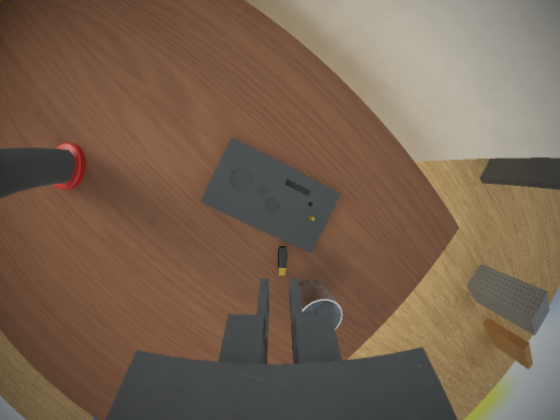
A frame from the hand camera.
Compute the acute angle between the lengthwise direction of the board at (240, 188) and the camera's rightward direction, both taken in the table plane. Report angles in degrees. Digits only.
27

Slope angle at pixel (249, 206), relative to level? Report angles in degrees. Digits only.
0

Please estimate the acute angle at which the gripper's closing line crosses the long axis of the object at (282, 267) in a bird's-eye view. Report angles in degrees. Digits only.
89

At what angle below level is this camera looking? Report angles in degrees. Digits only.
79

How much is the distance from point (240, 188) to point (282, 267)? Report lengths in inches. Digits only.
6

